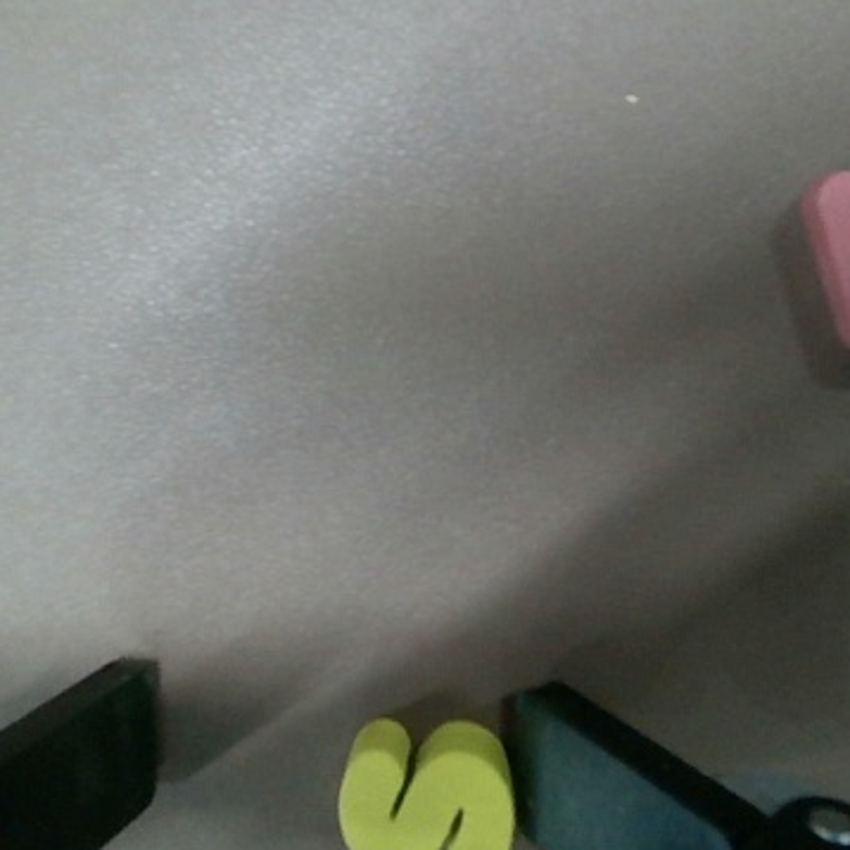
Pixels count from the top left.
Move the jaws to point at the yellow letter at (397,825): how far each way? No need to be exact. Don't use digits. One centimetre right / one centimetre down.
